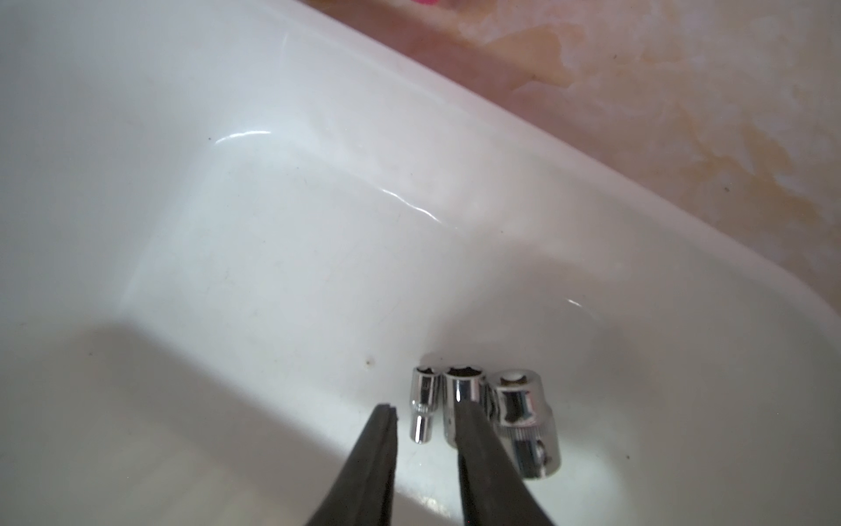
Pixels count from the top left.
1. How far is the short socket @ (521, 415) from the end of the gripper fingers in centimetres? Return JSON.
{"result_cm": 3.8}
